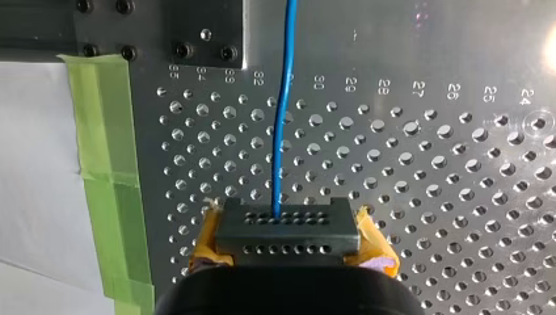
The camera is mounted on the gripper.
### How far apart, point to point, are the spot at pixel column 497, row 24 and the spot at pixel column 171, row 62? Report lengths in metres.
0.200 metres.

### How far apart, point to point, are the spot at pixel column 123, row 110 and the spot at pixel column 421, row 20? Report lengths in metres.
0.209 metres.

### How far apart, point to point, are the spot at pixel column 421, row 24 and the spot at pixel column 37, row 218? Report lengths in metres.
0.345 metres.

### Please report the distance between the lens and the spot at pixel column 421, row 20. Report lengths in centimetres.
22.5 centimetres.

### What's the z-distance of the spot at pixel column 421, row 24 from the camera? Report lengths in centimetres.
22.6 centimetres.

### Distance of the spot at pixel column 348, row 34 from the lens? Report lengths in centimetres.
23.7 centimetres.

